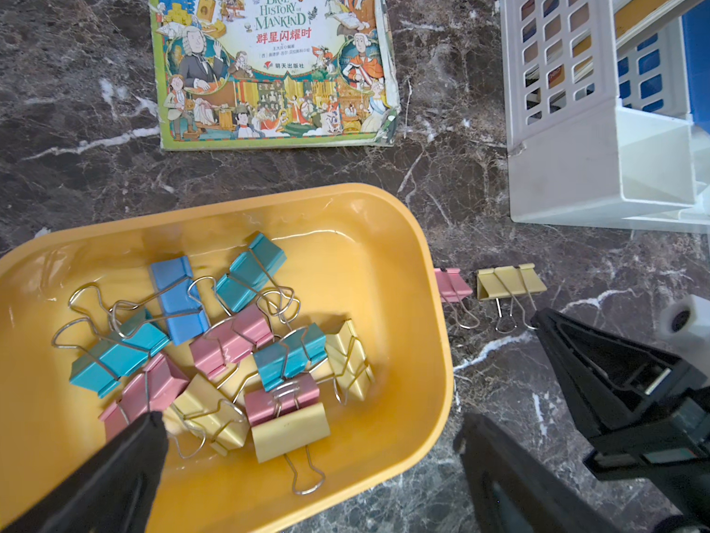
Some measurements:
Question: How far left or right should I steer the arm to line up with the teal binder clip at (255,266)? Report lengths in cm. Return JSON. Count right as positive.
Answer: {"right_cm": -3.9}

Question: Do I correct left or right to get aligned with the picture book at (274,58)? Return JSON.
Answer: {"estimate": "left"}

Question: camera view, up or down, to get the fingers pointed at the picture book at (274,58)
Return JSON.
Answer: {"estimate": "up"}

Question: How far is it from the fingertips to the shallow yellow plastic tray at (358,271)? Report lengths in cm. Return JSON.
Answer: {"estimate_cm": 16.5}

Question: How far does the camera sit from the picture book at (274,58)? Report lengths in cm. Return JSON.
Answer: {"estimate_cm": 24.3}

